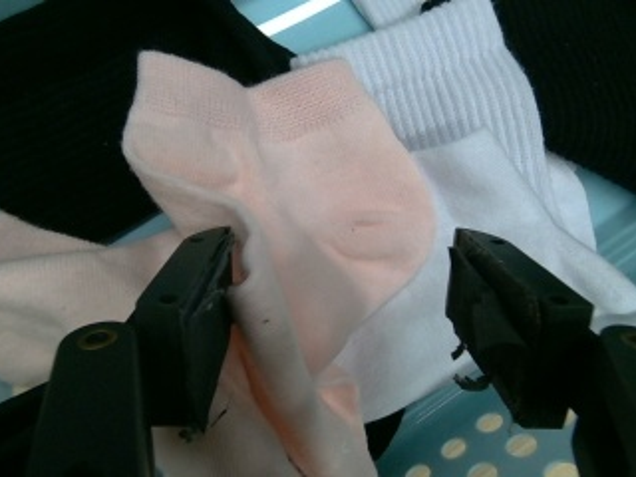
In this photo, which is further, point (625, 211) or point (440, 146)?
point (625, 211)

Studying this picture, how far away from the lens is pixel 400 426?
0.159m

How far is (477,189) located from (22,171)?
0.142 metres

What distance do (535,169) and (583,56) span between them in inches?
1.71

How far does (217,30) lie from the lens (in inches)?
5.24

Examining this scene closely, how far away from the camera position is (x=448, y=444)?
0.482ft

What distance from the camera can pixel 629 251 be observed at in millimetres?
181

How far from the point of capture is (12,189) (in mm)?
130

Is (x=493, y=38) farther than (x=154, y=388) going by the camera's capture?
Yes

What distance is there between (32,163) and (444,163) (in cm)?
12.8

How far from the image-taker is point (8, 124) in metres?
0.129

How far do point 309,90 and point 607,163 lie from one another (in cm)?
11.5

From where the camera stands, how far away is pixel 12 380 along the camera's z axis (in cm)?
8.3

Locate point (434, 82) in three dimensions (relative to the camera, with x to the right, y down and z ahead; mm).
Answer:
(38, -51, 142)

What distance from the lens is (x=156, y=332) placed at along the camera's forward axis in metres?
0.066

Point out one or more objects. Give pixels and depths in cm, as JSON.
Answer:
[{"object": "pale pink sock", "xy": [322, 199], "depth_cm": 11.5}, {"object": "white ribbed sock", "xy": [470, 140], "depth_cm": 13.0}]

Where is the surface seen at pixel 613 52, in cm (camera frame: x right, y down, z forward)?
(10.4, -6.5, 15.3)
